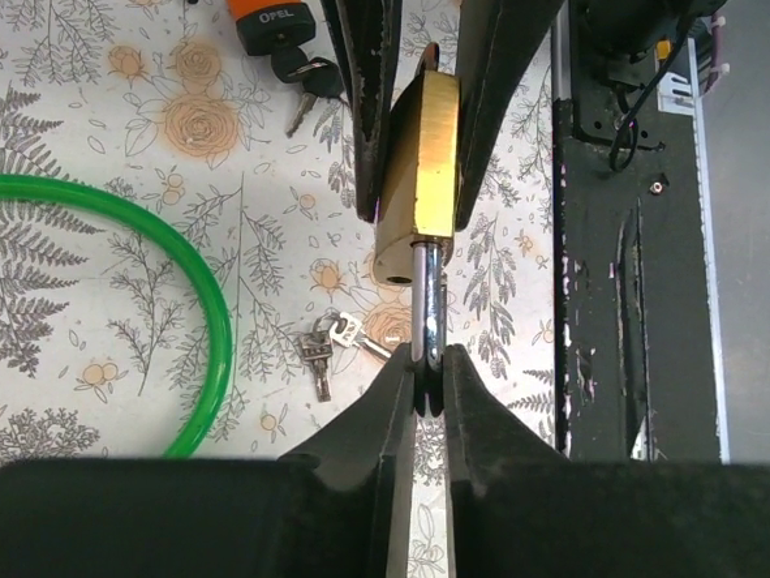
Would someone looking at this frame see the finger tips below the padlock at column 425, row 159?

Yes.

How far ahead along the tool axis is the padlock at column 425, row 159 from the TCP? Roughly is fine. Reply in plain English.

17 millimeters in the pointing direction.

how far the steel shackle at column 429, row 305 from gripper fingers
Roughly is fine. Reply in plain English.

I estimate 27 millimeters.

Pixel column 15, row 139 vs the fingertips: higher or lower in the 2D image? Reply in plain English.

Pixel column 15, row 139 is higher in the 2D image.

